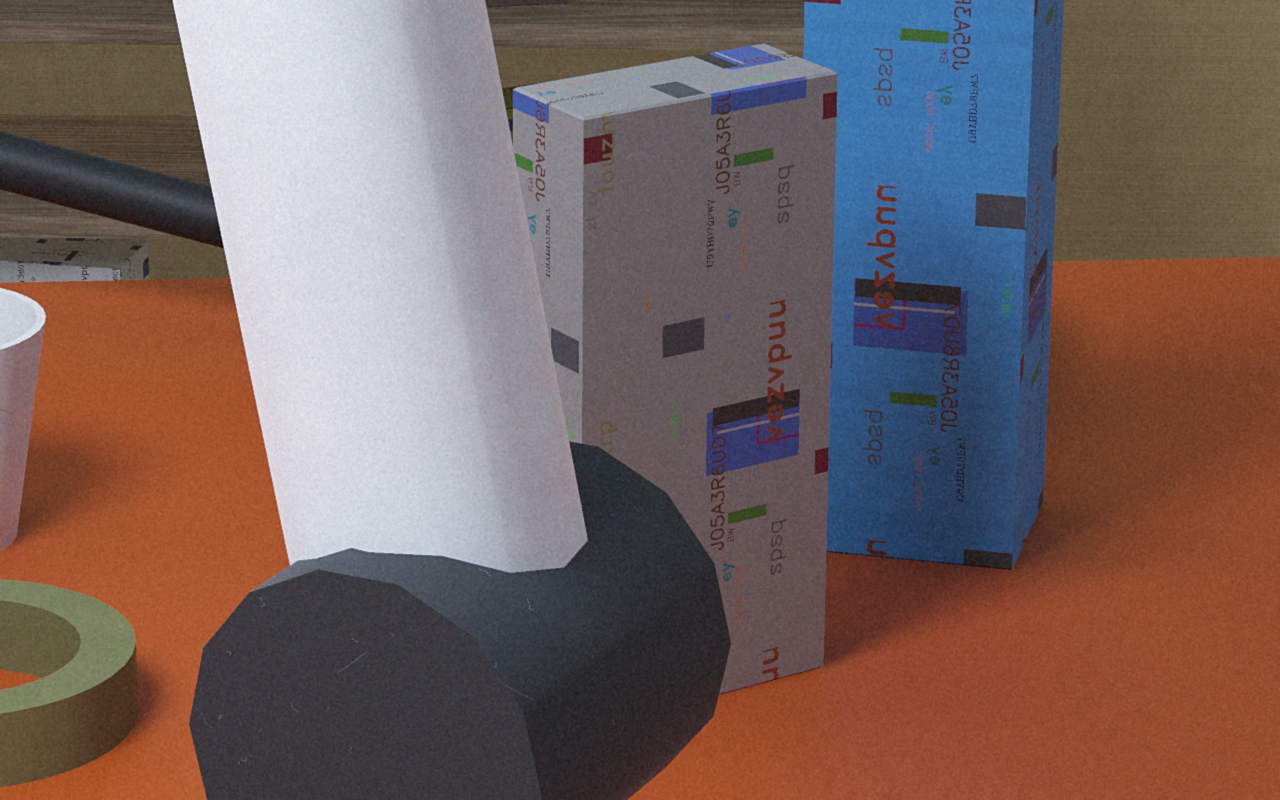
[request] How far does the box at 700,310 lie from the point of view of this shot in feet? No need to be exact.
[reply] about 5 ft
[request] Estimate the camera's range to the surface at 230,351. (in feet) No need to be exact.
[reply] about 6 ft
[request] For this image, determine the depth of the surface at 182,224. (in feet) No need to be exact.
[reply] about 6 ft
